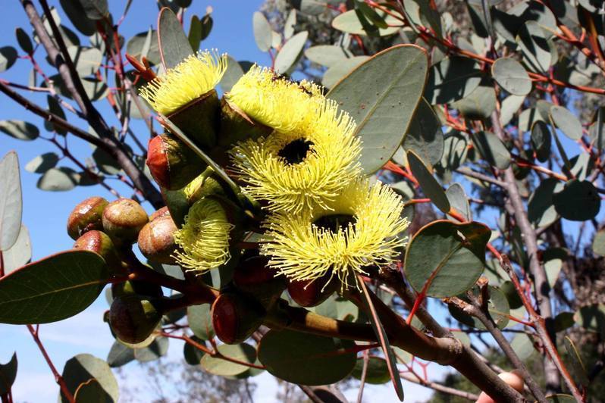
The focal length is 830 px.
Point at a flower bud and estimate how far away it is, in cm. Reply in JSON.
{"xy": [172, 162], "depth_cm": 31.8}
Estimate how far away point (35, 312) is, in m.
0.329
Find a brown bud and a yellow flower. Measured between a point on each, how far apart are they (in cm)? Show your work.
Brown bud: at (199, 120), depth ≈ 32.1 cm
Yellow flower: at (339, 235), depth ≈ 33.3 cm
Gap across the image ≈ 7.0 cm
Depth gap = 33.3 - 32.1 = 1.2 cm
Distance = sqrt(gap across the image^2 + depth gap^2) = sqrt(7.0^2 + 1.2^2) = 7.1 cm
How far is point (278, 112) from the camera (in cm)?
33.3
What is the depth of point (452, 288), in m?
0.366
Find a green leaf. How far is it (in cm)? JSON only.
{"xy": [383, 101], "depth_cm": 36.4}
